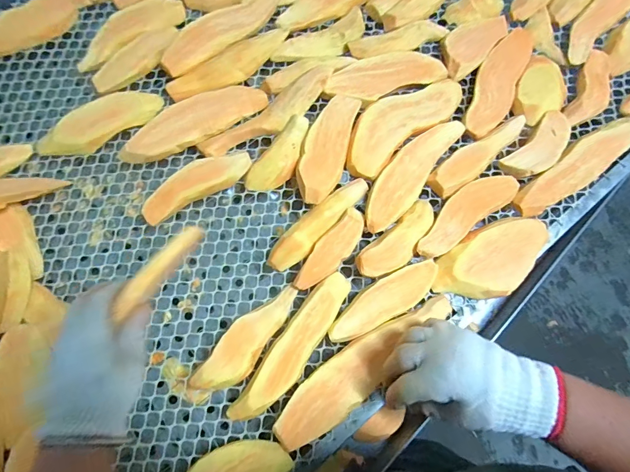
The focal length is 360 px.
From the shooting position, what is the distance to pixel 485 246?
45.1cm

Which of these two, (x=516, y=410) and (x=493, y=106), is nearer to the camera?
(x=516, y=410)

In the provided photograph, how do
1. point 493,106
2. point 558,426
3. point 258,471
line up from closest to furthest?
point 558,426, point 258,471, point 493,106

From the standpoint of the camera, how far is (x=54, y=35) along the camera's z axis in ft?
1.75

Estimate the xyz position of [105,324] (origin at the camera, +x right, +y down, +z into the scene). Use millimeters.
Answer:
(-195, 82, 330)

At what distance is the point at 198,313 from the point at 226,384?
99mm

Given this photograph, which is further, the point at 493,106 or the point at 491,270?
the point at 493,106

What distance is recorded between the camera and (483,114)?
51.7 centimetres

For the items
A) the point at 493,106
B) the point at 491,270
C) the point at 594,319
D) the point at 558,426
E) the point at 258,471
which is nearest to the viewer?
the point at 558,426

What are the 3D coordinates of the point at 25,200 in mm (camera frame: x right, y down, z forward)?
(-380, -47, 466)

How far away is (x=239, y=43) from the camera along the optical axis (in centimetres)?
50.6

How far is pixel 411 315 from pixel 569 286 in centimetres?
122.5

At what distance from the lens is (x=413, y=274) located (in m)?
0.44

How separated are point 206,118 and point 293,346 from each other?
1.080 feet

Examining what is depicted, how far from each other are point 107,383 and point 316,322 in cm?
21.9

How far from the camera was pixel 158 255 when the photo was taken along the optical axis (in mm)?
391

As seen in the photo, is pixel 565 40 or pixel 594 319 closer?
pixel 565 40

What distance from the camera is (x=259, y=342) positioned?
0.43 m

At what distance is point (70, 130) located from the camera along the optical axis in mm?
487

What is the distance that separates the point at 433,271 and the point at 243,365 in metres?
0.26

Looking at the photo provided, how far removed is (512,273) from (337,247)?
8.83 inches

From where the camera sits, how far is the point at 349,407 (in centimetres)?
40.3

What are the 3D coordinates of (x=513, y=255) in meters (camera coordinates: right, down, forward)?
(0.252, 0.025, 0.452)
